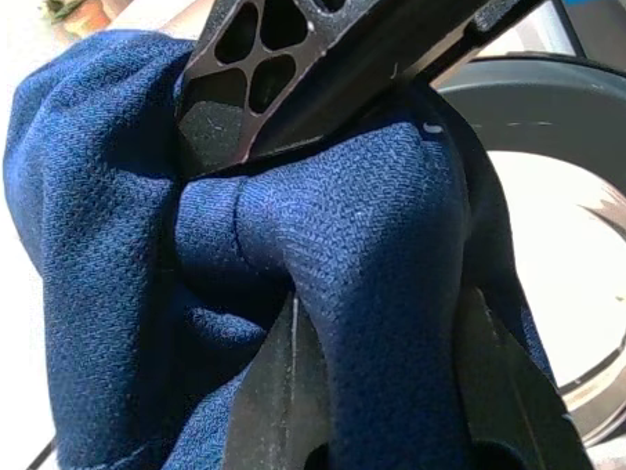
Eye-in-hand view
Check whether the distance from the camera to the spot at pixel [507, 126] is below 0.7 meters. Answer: yes
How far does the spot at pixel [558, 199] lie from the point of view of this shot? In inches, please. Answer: 15.0 inches
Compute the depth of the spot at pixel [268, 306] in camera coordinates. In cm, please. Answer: 9.7 centimeters
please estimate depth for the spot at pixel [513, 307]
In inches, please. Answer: 4.1 inches
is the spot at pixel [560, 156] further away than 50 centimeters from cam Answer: no
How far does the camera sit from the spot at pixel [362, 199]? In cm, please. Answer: 7.2 centimeters
